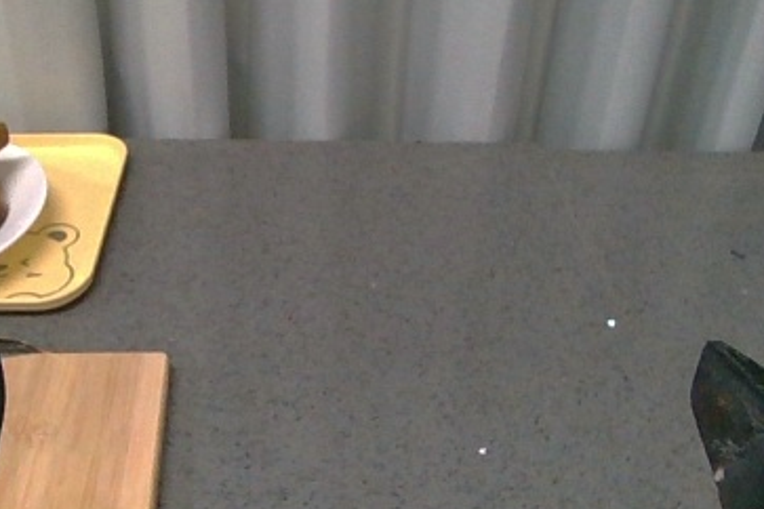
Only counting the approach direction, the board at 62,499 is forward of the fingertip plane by 18.7 centimeters.
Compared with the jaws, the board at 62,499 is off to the left.
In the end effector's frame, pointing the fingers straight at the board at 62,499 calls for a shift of 10.3 centimeters to the left and 26.0 centimeters down.
